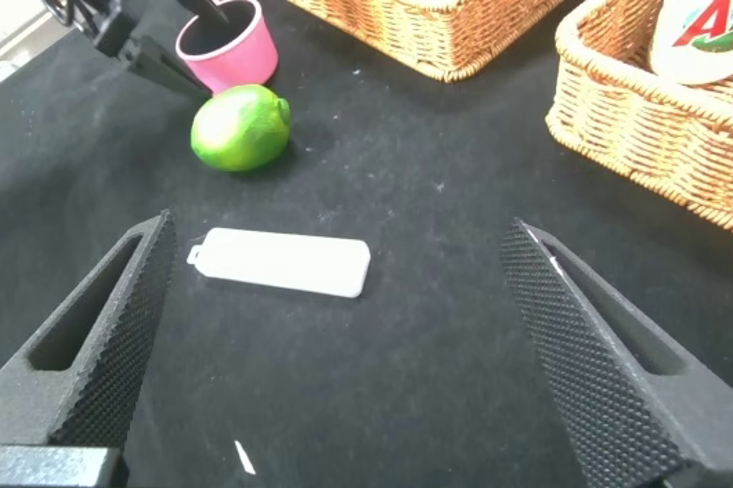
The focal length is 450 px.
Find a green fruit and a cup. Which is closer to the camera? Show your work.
Green fruit: at (242, 119), depth ≈ 33.3 cm
Cup: at (230, 55), depth ≈ 39.8 cm
Compare the depths: 33.3 < 39.8
Answer: green fruit
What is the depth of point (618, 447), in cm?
7.8
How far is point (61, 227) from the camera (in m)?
0.43
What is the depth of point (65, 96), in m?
0.56
